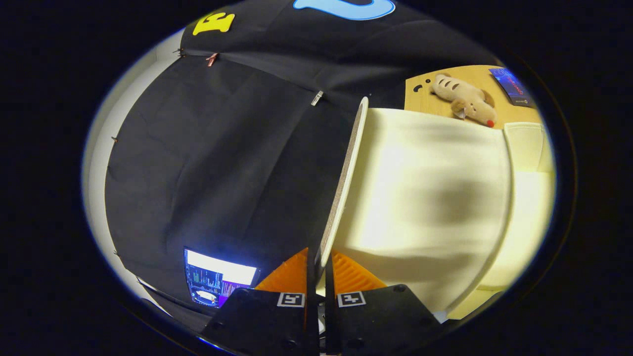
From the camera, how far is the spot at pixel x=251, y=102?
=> 62.7 cm.
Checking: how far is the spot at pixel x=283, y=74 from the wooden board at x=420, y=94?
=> 66.6 cm.
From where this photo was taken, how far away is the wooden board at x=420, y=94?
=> 42.6 cm.
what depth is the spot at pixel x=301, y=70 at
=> 62.4 cm.
